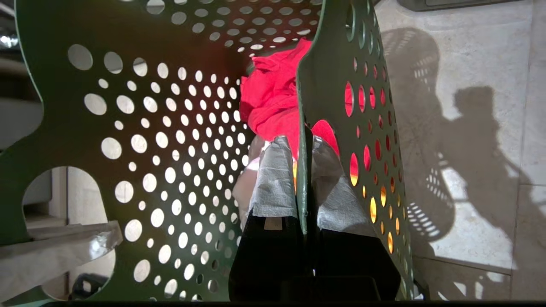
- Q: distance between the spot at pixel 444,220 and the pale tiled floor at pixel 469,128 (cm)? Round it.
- ~21 cm
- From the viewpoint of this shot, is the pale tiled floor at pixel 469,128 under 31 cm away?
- nope
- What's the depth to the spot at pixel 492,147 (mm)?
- It's 548 mm away.
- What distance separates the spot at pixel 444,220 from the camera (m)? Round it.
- It's roughly 0.61 m from the lens.
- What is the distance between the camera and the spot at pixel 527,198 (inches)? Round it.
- Around 21 in.
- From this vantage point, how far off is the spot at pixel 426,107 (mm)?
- About 609 mm from the camera.
